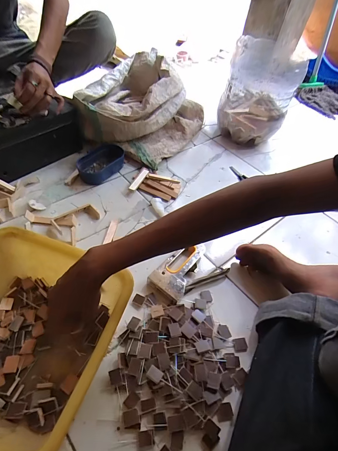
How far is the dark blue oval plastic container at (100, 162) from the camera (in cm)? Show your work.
Opposite edges: (80, 178), (122, 149)
True span ≈ 15.2 cm
Span in the image = √((122 − 80)² + (178 − 149)²) = 51 px
Focal length ≈ 260 px
Distance from the camera = focal length × true span ÷ span in the image = 260 × 15.2 ÷ 51 = 77.5 cm
